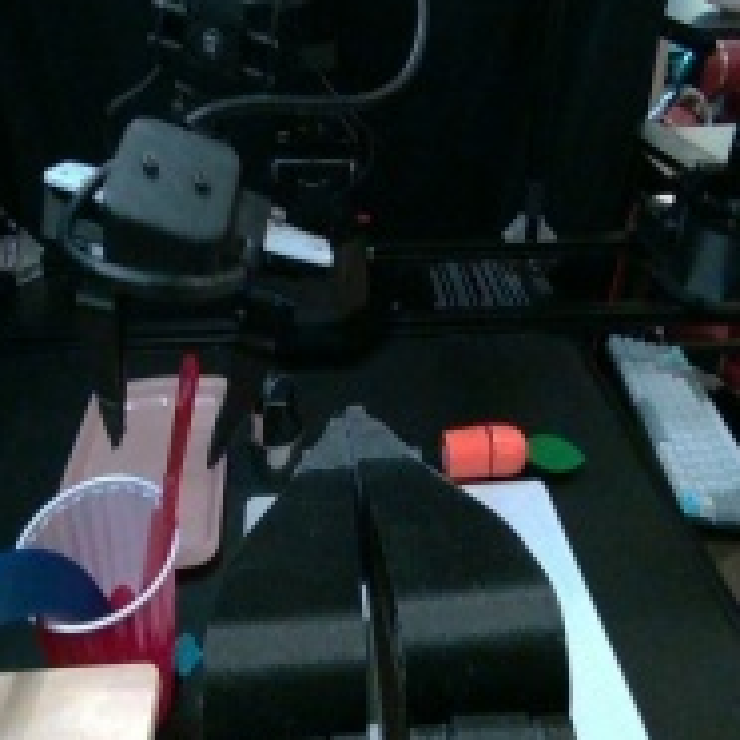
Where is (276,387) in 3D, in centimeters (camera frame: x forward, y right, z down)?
(60.2, -9.3, 1.3)

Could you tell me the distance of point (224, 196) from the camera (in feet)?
0.81

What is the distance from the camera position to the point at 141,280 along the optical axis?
24.3cm

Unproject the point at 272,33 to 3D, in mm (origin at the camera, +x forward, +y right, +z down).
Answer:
(322, -52, -135)

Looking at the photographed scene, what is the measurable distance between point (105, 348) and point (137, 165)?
0.309 ft

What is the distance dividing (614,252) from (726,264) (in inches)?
7.13

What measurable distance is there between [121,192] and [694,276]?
26.36 inches

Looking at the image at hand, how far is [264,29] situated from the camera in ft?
1.05

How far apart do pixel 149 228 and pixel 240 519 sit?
0.33 meters

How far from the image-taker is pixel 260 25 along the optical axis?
1.049ft

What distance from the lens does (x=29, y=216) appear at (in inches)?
35.20

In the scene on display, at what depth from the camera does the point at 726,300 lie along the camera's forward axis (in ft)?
2.32

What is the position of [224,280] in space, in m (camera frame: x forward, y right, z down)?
(0.256, -0.062, -0.028)

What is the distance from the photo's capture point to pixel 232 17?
311 millimetres

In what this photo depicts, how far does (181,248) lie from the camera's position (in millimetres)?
239

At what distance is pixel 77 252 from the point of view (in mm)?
248
